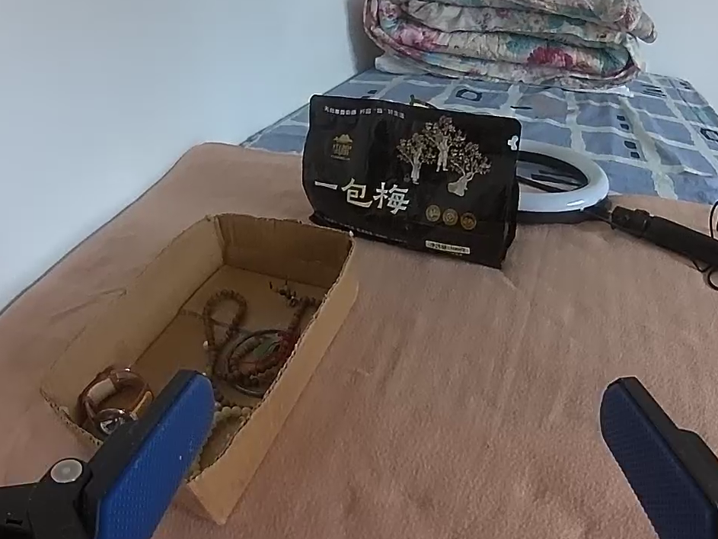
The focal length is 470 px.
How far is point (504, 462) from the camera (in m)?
0.288
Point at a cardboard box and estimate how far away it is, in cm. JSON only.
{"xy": [151, 328], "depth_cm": 37.9}
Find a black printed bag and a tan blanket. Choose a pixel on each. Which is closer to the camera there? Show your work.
Black printed bag: at (409, 177), depth ≈ 48.4 cm
Tan blanket: at (438, 527), depth ≈ 25.0 cm
Depths: 25.0 < 48.4
Answer: tan blanket
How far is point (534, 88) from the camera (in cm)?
113.2
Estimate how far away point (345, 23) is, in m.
1.149
